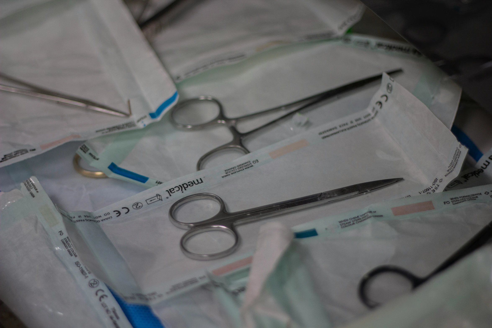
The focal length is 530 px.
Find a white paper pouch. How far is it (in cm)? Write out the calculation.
Pixel: (261, 182)
Endpoints: (87, 261), (444, 126)
Span in pixels = √((444 − 87)² + (261 − 126)²) = 382 px
Actual span ≈ 23.2 cm
Depth = focal length × actual span / span in pixels = 530 × 23.2 / 382 = 32.2 cm
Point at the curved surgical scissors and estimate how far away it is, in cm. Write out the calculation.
Pixel: (259, 213)
Endpoints: (174, 224), (401, 179)
Span in pixels = √((401 − 174)² + (224 − 179)²) = 231 px
Actual span ≈ 13.4 cm
Depth = focal length × actual span / span in pixels = 530 × 13.4 / 231 = 30.7 cm
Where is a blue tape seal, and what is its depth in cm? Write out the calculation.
Pixel: (127, 173)
Endpoints: (108, 166), (146, 181)
Span in pixels = √((146 − 108)² + (181 − 166)²) = 41 px
Actual span ≈ 2.7 cm
Depth = focal length × actual span / span in pixels = 530 × 2.7 / 41 = 34.9 cm
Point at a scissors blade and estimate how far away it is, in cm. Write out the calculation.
Pixel: (357, 189)
Endpoints: (318, 197), (402, 178)
Span in pixels = √((402 − 318)² + (197 − 178)²) = 86 px
Actual span ≈ 5.1 cm
Depth = focal length × actual span / span in pixels = 530 × 5.1 / 86 = 31.4 cm
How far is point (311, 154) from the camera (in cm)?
34.4
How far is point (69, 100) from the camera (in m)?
0.382
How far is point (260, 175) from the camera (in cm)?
33.6
